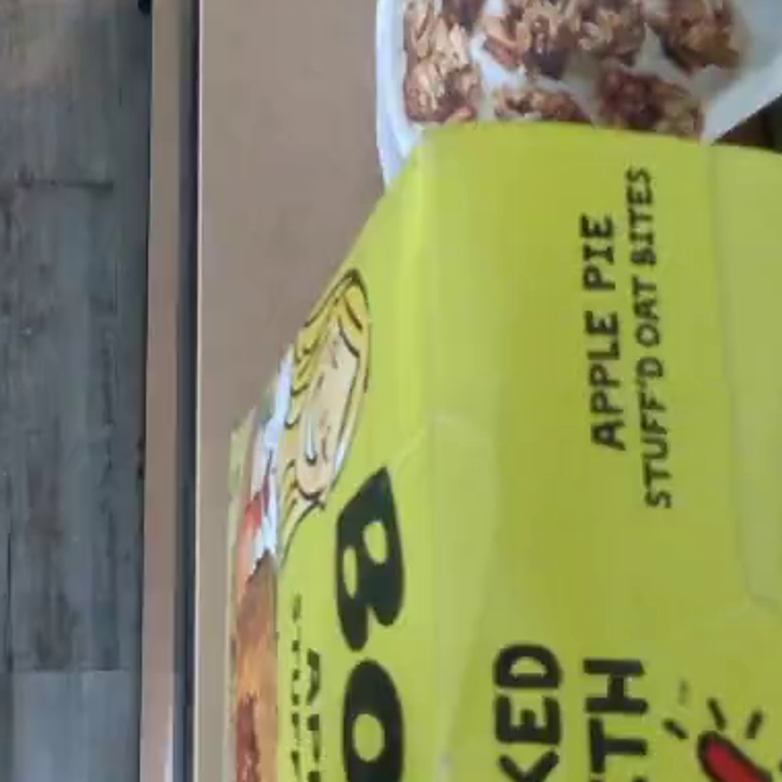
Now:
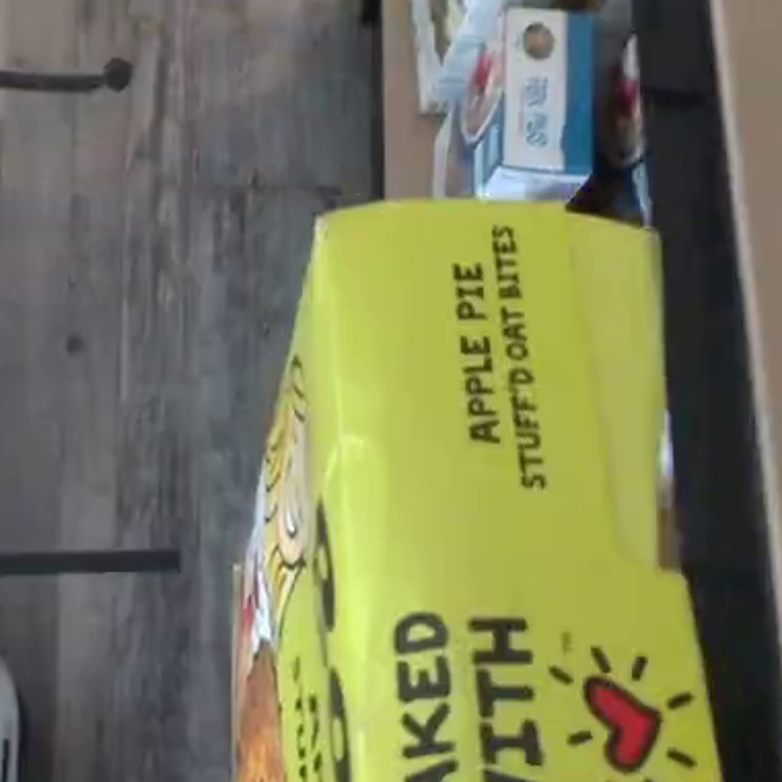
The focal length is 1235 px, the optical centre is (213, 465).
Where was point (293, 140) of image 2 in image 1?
[65, 134]
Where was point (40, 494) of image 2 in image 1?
out of view
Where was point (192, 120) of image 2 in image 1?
out of view
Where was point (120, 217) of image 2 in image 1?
out of view
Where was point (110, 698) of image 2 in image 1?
out of view
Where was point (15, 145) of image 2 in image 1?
out of view
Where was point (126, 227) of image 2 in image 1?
out of view
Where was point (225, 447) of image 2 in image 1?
out of view
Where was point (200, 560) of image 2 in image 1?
out of view
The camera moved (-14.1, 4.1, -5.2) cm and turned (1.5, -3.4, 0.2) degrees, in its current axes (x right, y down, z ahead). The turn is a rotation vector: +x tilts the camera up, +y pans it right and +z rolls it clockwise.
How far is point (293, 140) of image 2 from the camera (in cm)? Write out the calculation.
In image 1: (65, 134)
Lens distortion: small
With the camera's turn undone = (65, 134) rotated by (-1.5, 3.4, -0.2) degrees = (139, 170)
Disparity in x = 139 - 293 = -154 px
Pixels from centre = 139 - 213 = -74 px
Depth = (focal length × move right - pixels from centre × move ahead) / disparity = (1235 × (-14.1) - (-74) × (-5.2)) / (-154) = (-17413.5 - 384.8) / (-154) = -17798.3 / (-154) = 115.6 cm
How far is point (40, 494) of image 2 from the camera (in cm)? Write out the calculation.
In image 1: out of view, so can't triangulate
Depth by eye ≈ 107.7 cm
